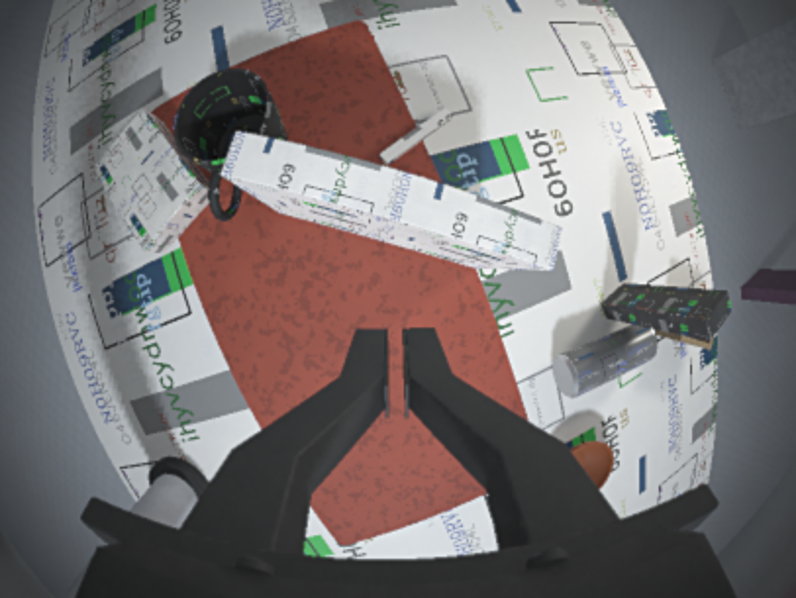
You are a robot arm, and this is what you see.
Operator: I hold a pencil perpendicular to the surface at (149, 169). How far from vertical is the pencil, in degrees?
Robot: 0
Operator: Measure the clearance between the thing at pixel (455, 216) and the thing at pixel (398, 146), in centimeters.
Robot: 4.7
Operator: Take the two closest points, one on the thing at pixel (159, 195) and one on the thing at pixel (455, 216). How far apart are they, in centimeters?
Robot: 7.4
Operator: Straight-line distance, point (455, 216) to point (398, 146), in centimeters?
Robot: 17.1
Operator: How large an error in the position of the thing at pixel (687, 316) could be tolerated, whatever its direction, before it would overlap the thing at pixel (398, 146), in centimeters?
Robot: 27.8
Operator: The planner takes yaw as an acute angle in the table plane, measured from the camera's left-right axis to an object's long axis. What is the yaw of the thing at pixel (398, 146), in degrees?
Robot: 40
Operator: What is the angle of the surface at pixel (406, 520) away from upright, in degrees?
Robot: 90
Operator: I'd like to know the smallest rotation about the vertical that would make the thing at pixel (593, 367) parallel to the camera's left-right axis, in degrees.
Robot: 14
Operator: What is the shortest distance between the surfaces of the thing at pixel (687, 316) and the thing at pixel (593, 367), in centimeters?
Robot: 1.2
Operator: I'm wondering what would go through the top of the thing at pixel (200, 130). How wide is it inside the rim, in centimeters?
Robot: 8.3
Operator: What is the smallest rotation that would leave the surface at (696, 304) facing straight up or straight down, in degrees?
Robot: 90
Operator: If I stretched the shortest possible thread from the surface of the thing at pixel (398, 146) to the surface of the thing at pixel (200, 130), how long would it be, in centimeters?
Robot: 9.5
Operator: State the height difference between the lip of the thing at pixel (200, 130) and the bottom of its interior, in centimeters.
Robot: 8.7
